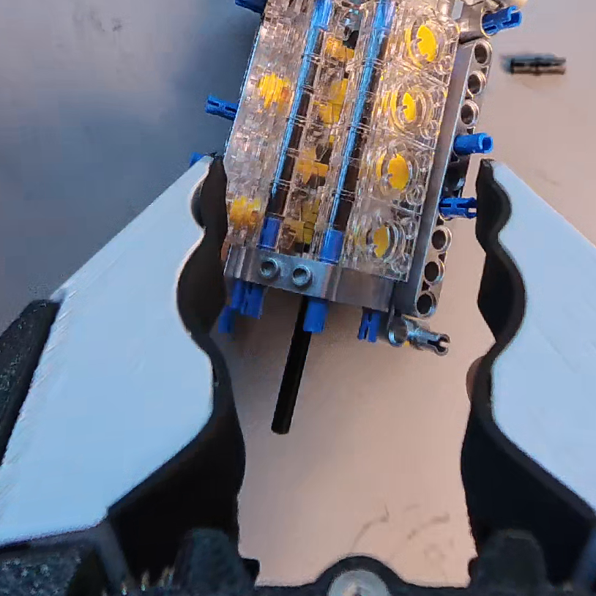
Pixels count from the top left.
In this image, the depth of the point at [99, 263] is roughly 4 in.
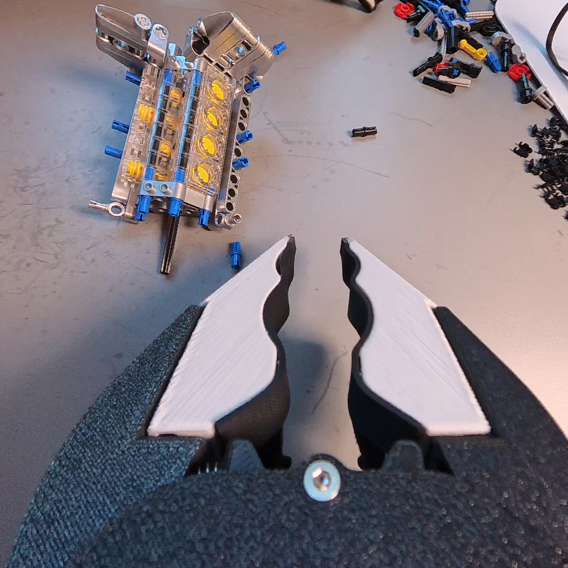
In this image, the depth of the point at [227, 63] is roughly 7 in.
